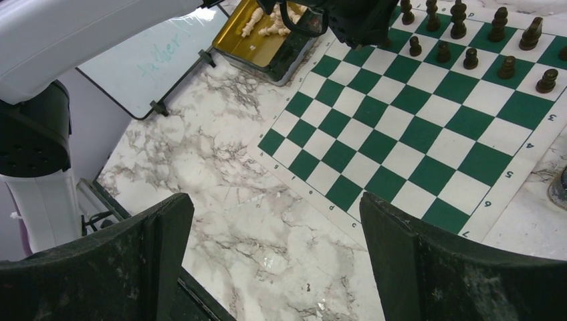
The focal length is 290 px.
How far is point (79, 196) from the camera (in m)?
0.70
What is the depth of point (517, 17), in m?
0.34
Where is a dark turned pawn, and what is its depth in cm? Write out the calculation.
Pixel: (507, 70)
Endpoints: (503, 78), (513, 57)
Size in pixels = √((513 - 503)² + (78 - 57)²) = 23 px
True size ≈ 2.5 cm
Distance from the camera = focal length · true size / size in pixels = 290 · 2.5 / 23 = 31.5 cm
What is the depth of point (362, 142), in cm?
38.6
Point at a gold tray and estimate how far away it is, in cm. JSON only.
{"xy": [255, 48], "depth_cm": 55.9}
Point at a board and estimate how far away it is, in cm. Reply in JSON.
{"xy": [410, 128], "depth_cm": 36.1}
